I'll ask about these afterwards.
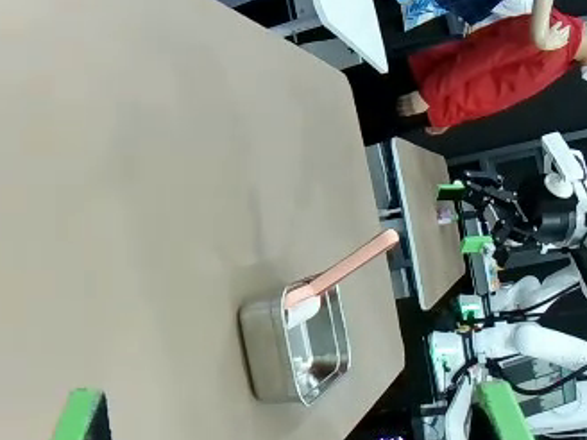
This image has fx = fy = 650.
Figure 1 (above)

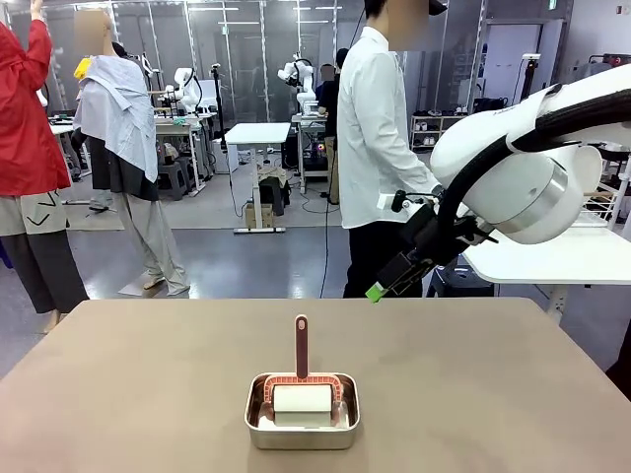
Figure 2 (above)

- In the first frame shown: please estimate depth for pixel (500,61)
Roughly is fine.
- Around 215 cm.
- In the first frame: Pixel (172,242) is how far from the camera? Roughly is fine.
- Around 57 cm.
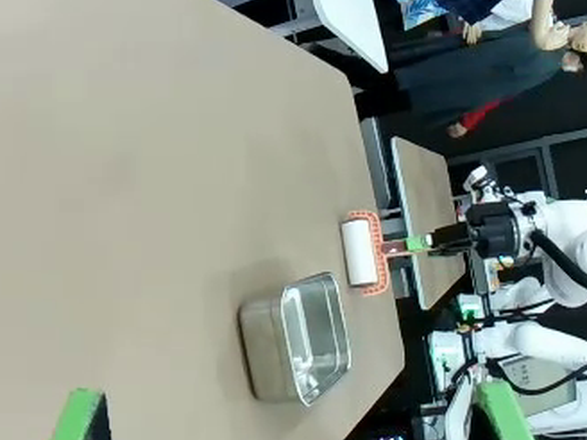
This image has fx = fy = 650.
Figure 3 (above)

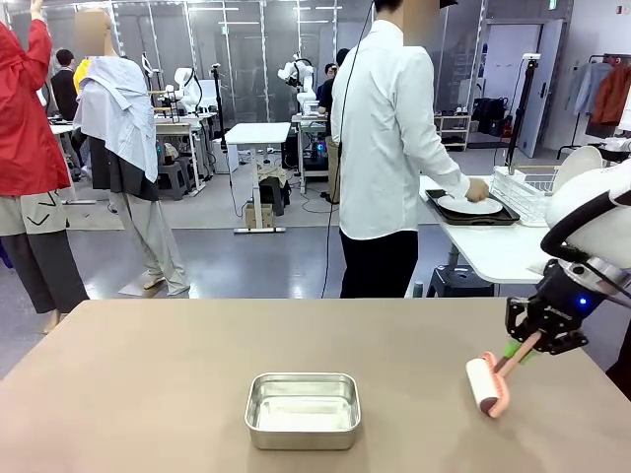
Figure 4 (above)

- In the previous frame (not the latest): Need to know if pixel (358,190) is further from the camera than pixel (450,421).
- Nope.
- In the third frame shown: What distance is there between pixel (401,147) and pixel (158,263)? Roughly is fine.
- Around 174 cm.
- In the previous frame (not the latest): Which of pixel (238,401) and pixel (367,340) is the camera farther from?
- Pixel (367,340).
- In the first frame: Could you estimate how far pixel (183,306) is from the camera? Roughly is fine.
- Around 57 cm.
